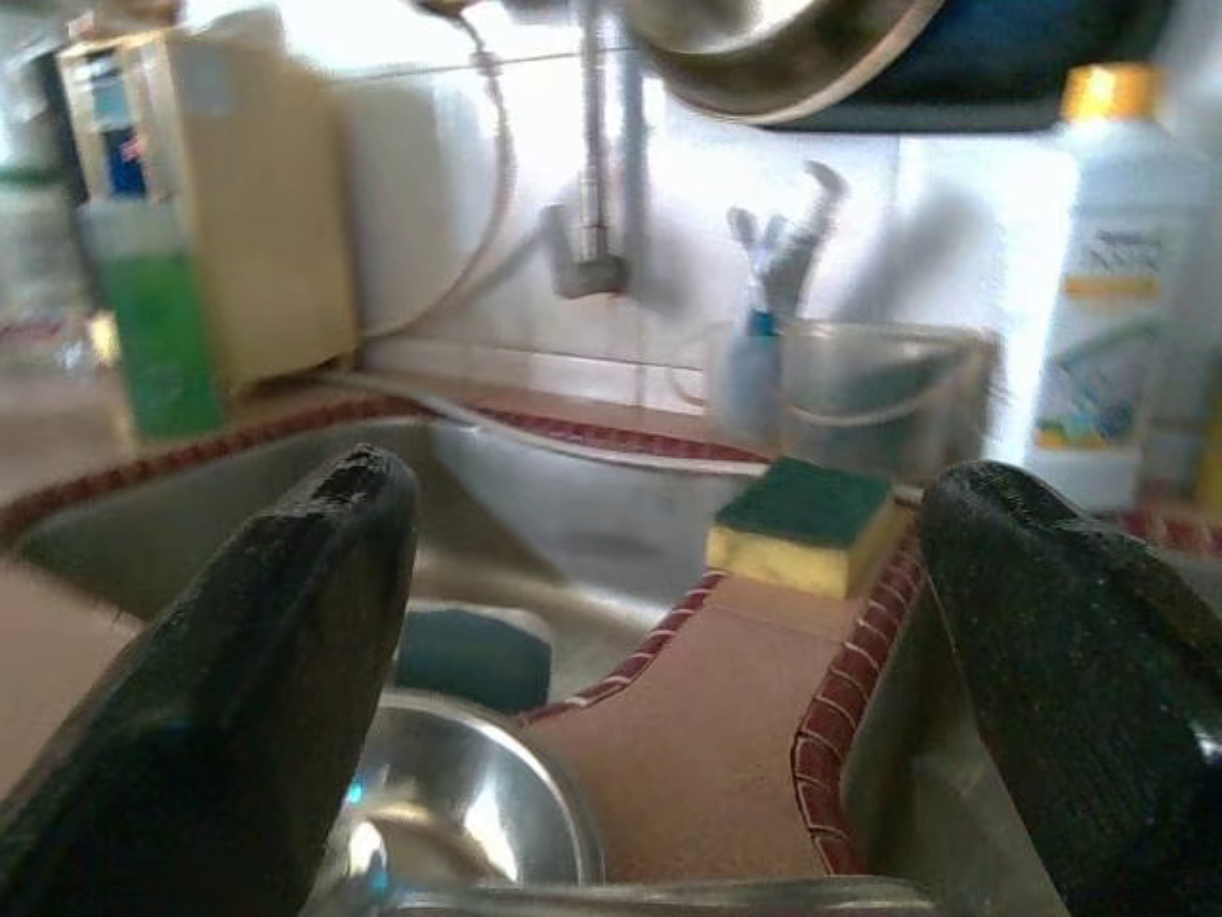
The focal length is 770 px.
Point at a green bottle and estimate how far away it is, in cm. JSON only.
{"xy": [146, 272], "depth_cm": 52.3}
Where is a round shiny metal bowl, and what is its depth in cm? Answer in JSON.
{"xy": [753, 62], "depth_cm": 45.3}
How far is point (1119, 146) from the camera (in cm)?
36.2
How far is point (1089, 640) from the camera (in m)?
0.07
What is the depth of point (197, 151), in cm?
57.8
